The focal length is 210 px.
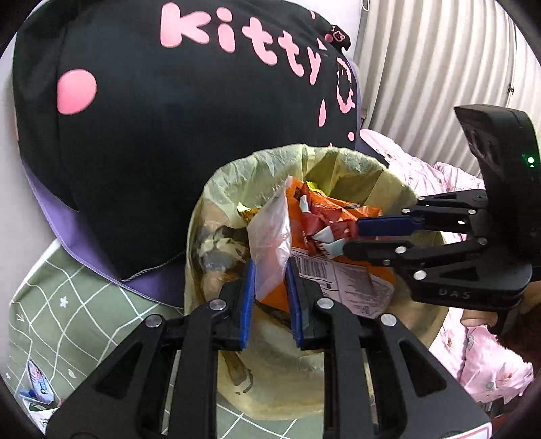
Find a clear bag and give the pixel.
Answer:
[270, 243]

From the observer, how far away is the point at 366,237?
16.9 centimetres

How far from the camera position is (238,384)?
0.117 metres

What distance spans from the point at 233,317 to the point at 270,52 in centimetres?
26.7

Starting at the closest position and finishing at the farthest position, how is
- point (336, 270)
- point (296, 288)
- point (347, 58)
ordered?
point (296, 288) < point (336, 270) < point (347, 58)

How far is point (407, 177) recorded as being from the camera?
3.163 feet

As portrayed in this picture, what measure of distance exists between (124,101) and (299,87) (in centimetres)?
23.5

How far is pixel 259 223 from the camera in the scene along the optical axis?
0.423 feet

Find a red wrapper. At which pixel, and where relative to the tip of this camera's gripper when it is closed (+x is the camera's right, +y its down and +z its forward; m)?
(324, 222), offset (0.046, -0.030, 0.034)

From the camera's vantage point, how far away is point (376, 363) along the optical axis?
53 mm

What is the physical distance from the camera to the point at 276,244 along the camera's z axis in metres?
0.115

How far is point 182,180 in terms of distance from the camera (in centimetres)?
16.3

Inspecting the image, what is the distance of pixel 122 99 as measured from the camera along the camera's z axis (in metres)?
0.105

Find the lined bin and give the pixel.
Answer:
(342, 168)

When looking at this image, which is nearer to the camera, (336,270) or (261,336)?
(261,336)

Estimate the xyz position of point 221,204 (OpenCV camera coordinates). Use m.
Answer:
(-0.035, -0.010, 0.157)

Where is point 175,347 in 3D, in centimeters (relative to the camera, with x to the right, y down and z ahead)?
(-3.4, 4.9, 6.1)

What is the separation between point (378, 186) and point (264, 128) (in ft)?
0.466

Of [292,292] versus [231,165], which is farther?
[231,165]
